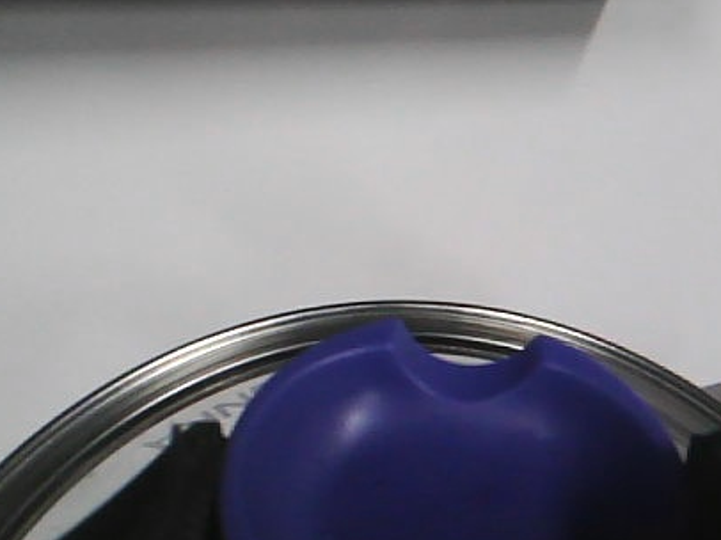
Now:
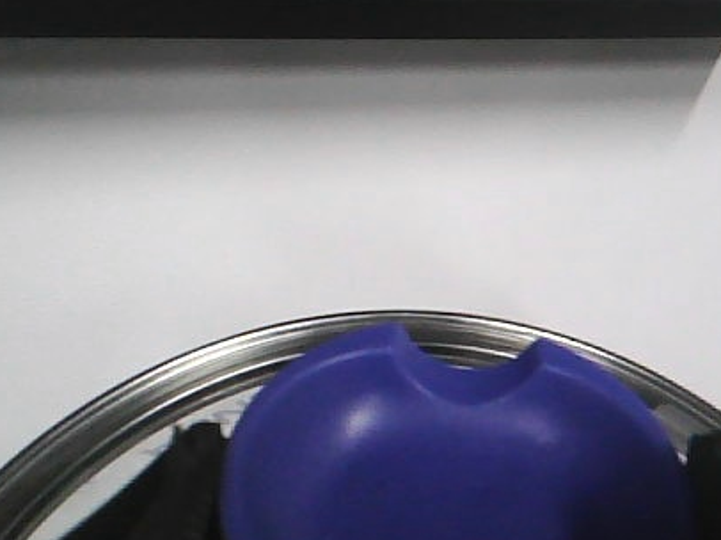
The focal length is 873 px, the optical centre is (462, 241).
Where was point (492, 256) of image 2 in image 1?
[383, 205]
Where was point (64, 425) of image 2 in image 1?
moved
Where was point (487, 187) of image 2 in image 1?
[372, 132]
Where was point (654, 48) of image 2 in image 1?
out of view
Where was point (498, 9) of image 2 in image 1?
out of view
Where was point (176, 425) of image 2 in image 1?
on the gripper
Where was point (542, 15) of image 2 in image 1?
out of view
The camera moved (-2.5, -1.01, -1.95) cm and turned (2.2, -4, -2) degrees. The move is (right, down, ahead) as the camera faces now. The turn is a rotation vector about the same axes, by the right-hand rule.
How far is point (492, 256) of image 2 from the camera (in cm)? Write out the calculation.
Same point in image 1: (383, 205)
Lens distortion: small
Without the rotation = (383, 205) rotated by (-2.2, 4, 2) degrees = (445, 237)
Shift in x = 445 - 492 = -47 px
Pixels from centre = 445 - 462 = -17 px
Depth = (focal length × move right - pixels from centre × move ahead) / shift = (873 × (-2.5) - (-17) × (-1.95)) / (-47) = (-2182.5 - 33.15) / (-47) = -2215.65 / (-47) = 47.1 cm
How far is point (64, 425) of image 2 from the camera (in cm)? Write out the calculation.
Same point in image 1: it moved, so can't triangulate
Estimated depth ≈ 16.7 cm
